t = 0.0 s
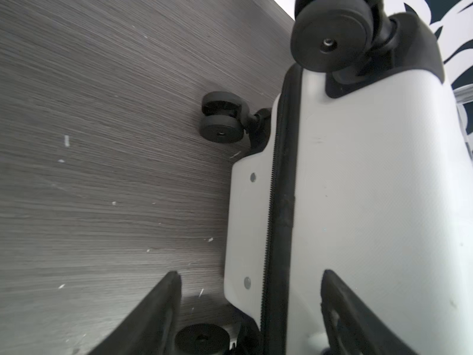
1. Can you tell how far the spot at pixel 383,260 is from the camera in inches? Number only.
4.4
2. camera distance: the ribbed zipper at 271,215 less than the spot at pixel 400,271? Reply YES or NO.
NO
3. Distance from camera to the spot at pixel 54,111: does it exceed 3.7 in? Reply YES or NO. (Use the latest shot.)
YES
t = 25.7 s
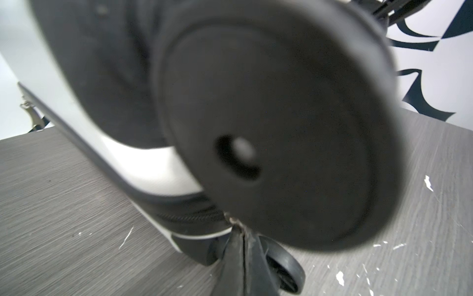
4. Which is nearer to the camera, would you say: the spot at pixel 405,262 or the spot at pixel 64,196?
spot at pixel 405,262
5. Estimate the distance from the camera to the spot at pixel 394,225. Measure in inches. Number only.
8.6
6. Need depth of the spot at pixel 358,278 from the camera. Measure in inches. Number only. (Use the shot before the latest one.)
4.7
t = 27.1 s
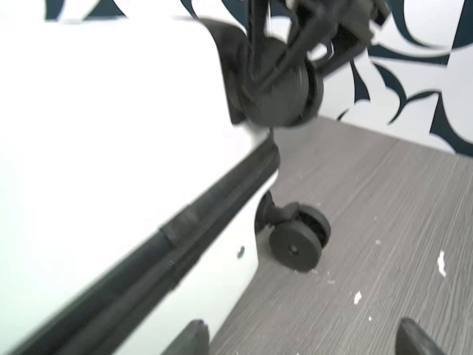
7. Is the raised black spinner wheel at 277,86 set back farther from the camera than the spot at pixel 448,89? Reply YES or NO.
NO
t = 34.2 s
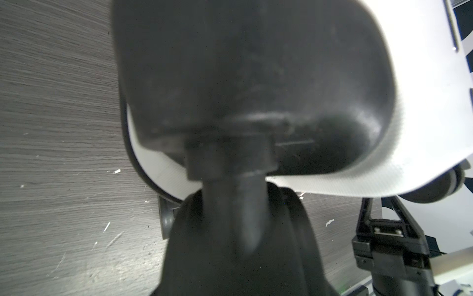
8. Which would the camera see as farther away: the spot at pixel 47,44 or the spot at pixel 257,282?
spot at pixel 47,44
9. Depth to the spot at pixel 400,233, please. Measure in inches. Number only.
7.5
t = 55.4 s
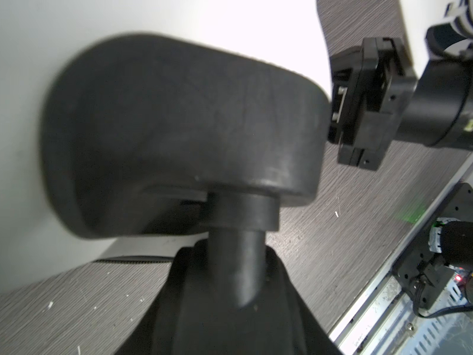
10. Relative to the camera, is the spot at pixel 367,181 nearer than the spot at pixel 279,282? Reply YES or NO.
NO
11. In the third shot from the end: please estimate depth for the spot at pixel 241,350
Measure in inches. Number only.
9.5
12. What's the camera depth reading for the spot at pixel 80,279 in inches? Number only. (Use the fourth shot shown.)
6.8
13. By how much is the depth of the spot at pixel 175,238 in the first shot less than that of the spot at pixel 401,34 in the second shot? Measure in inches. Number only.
9.5
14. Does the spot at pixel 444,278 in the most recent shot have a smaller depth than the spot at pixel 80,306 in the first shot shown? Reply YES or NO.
NO
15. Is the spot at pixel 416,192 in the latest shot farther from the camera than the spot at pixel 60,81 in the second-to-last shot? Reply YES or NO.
YES
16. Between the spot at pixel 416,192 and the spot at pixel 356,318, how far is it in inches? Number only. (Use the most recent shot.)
8.3
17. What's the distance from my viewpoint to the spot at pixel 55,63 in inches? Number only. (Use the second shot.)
2.9
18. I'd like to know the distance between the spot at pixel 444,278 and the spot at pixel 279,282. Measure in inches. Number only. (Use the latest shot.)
16.1
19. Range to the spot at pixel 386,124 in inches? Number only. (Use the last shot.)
5.0
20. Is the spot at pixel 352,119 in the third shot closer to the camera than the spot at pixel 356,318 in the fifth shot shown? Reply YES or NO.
NO
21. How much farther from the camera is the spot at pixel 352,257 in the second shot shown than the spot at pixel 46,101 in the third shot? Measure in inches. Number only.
2.3
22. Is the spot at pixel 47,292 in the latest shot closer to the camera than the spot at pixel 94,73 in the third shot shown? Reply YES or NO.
NO
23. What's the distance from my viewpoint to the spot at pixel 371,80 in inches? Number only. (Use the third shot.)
22.7
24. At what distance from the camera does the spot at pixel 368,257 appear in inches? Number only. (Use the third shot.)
11.7
